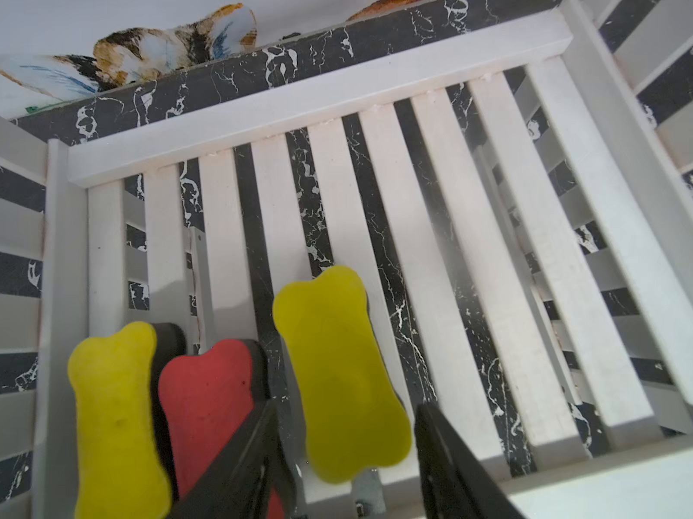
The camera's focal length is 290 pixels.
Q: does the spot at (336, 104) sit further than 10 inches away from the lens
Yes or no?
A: No.
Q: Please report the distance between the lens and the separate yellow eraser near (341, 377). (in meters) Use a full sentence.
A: The estimated depth of the separate yellow eraser near (341, 377) from the camera is 0.109 meters.
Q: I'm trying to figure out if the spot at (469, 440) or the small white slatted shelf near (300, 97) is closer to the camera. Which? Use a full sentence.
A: Comparing how far the spot at (469, 440) and the small white slatted shelf near (300, 97) are from the camera, the nearer is the spot at (469, 440).
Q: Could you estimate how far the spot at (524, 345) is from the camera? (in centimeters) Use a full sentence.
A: The range from the camera to the spot at (524, 345) is 12.3 centimeters.
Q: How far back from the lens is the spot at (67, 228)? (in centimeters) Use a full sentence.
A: The spot at (67, 228) has a depth from the camera of 14.5 centimeters.
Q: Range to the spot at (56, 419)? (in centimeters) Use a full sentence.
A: The spot at (56, 419) lies at roughly 12.2 centimeters from the camera.
